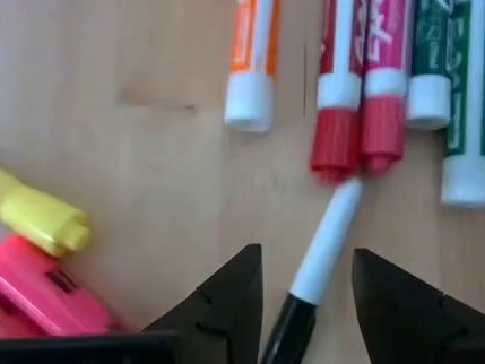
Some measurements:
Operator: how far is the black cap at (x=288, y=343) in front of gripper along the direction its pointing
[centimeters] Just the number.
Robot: 1.7
